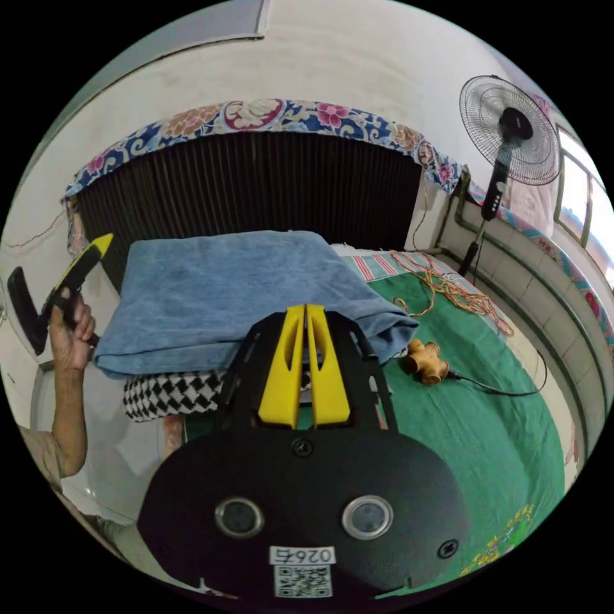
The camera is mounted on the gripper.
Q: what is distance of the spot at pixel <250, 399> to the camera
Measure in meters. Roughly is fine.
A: 0.06 m.
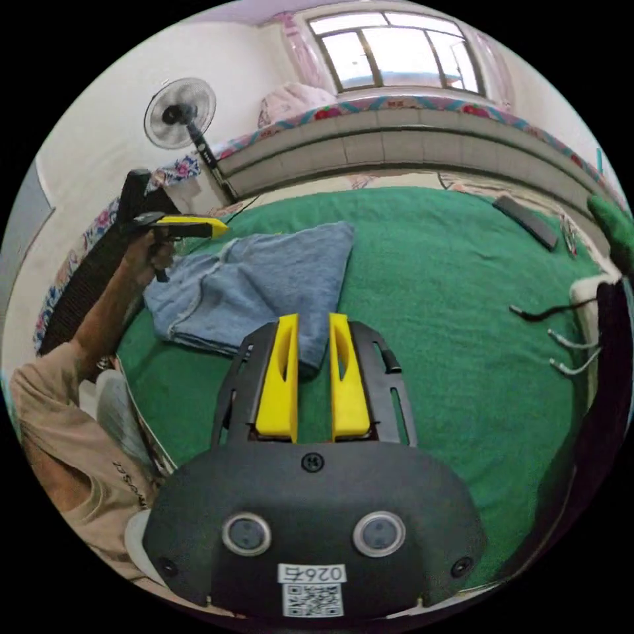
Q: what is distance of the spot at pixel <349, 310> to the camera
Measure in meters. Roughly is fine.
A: 0.27 m.
